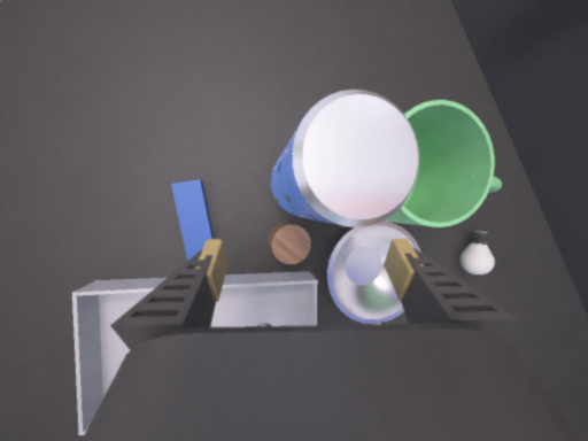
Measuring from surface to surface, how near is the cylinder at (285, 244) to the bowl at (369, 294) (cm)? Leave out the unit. 2.0
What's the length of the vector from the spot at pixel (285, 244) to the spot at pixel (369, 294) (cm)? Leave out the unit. 10.5
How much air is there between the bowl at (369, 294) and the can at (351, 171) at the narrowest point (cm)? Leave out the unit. 2.3
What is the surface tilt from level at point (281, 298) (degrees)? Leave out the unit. 0
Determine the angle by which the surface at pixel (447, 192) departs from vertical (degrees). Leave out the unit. 0
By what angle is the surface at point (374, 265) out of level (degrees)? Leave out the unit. 0
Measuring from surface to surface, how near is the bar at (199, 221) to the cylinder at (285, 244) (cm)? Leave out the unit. 4.9
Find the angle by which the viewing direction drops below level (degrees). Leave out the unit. 79
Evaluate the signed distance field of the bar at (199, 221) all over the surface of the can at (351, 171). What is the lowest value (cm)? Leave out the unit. 6.0
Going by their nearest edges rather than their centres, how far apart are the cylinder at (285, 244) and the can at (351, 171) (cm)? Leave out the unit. 0.8
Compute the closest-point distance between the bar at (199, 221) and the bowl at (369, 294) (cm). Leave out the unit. 9.7
